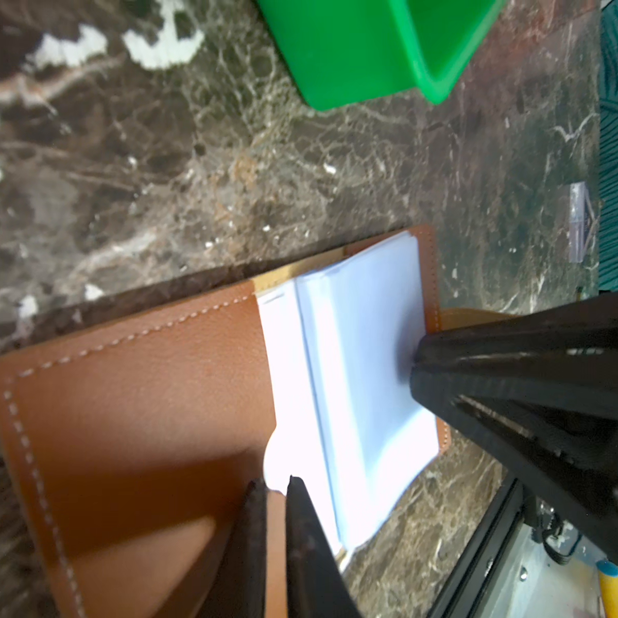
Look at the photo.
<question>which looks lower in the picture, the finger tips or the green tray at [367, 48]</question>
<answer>In the picture, the finger tips appear lower than the green tray at [367, 48].</answer>
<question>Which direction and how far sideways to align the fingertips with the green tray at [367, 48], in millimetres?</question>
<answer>The arm's lateral step to align the jaws with the green tray at [367, 48] is 24 mm right.</answer>
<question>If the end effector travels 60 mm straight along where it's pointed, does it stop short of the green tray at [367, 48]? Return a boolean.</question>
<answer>false</answer>
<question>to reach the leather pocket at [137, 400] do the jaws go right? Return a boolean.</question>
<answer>false</answer>
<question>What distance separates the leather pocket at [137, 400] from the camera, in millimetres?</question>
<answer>The camera sees the leather pocket at [137, 400] at a depth of 76 mm.</answer>
